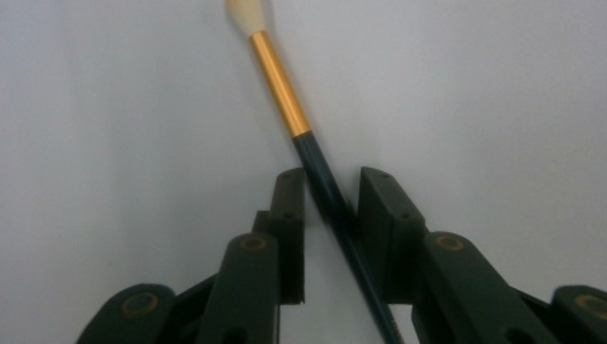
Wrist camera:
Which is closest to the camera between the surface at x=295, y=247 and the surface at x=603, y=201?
surface at x=295, y=247

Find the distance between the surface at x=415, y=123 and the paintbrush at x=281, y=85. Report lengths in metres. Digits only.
0.050

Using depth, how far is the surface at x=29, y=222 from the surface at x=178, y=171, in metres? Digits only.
0.062

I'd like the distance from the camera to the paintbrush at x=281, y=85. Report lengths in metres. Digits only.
0.109

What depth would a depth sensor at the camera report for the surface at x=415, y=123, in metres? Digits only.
0.111

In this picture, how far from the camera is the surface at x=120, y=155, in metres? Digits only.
0.115

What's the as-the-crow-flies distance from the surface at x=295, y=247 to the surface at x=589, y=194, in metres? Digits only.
0.114

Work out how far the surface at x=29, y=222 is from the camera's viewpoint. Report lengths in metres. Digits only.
0.118

